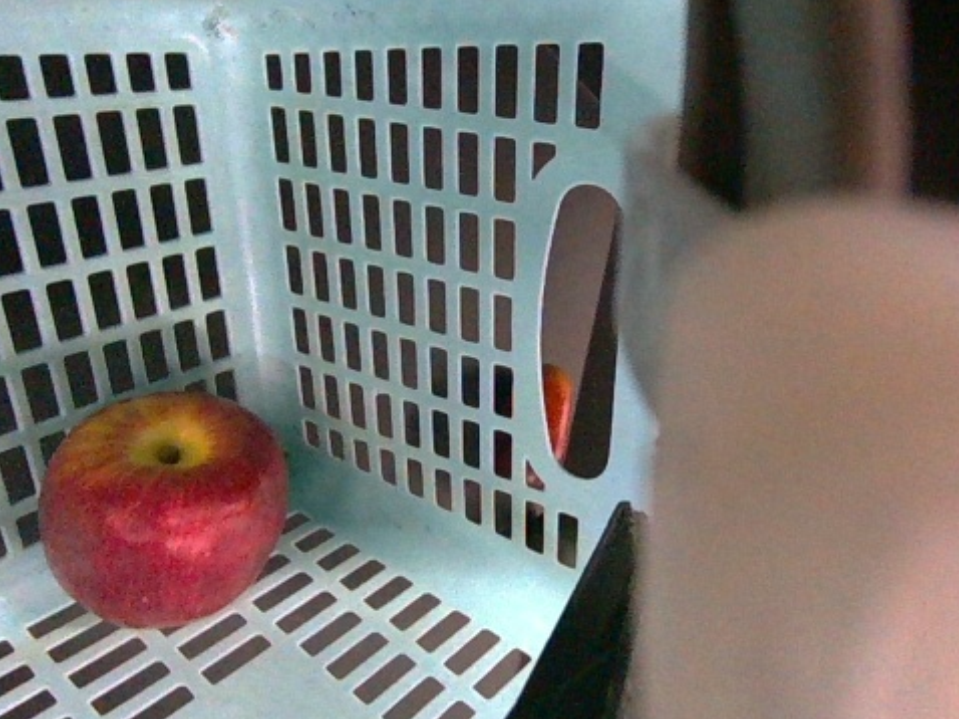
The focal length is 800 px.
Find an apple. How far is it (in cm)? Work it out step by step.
Location: (161, 507)
Edges: (163, 392), (163, 627)
Apparent span = 627 - 392 = 235 px
True span ≈ 8.1 cm
Distance from the camera = focal length * true span / apparent span = 800 * 8.1 / 235 = 27.6 cm
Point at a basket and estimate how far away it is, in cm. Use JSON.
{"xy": [414, 270], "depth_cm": 28.3}
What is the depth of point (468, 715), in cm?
26.5
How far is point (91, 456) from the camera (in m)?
0.26
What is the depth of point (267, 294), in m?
0.33
